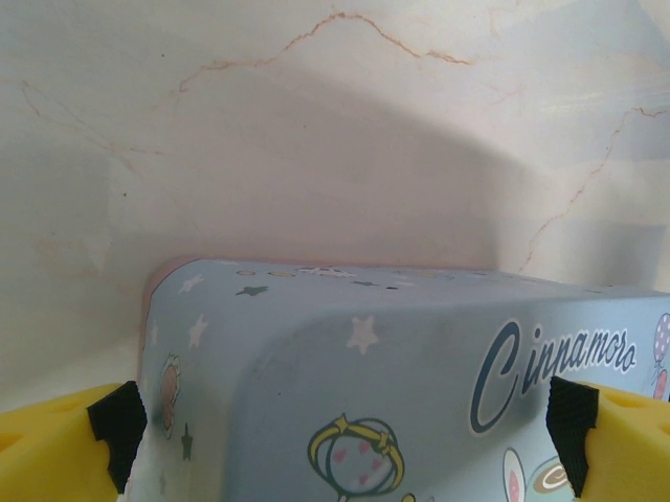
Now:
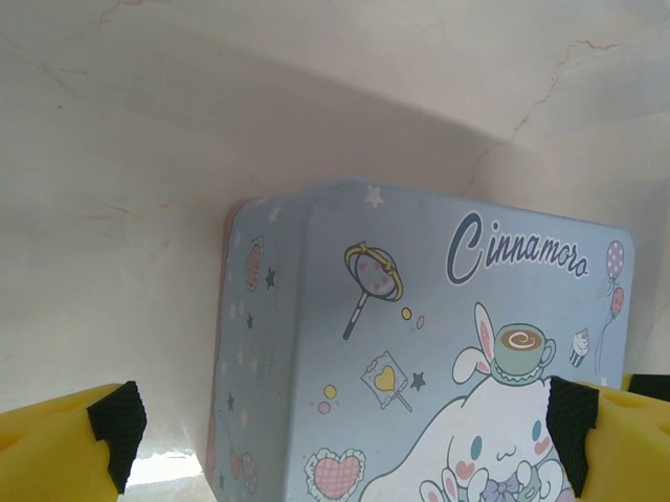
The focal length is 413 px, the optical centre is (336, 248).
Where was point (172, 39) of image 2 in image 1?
[256, 111]
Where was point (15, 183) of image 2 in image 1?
[63, 292]
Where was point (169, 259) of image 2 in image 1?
hidden
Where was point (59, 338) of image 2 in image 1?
hidden
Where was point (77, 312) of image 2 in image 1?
hidden
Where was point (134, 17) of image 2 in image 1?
[217, 85]
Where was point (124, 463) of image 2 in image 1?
on the gripper
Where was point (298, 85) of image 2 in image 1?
[381, 162]
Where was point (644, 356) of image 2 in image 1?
hidden
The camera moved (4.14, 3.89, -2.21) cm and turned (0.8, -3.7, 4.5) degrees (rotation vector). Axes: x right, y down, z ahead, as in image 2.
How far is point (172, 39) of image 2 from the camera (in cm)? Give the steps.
In image 1: (256, 111)
Lens distortion: small
Without the rotation = (256, 111) rotated by (-0.8, 3.7, -4.5) degrees = (274, 124)
Disparity in x = 274 - 172 = 102 px
Pixels from centre = 274 - 336 = -62 px
Depth = (focal length * move right - pixels from centre * move ahead) / disparity = (413 * 4.14 - (-62) * (-2.21)) / 102 = (1709.82 - 137.02) / 102 = 1572.8 / 102 = 15.4 cm
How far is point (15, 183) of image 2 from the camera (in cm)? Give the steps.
In image 1: (63, 292)
Lens distortion: small
Without the rotation = (63, 292) rotated by (-0.8, 3.7, -4.5) degrees = (104, 316)
Disparity in y = 316 - 183 = 133 px
Pixels from centre = 316 - 248 = 68 px
Depth = (focal length * move down - pixels from centre * move ahead) / disparity = (413 * 3.89 - 68 * (-2.21)) / 133 = (1606.57 - (-150.28)) / 133 = 1756.85 / 133 = 13.2 cm
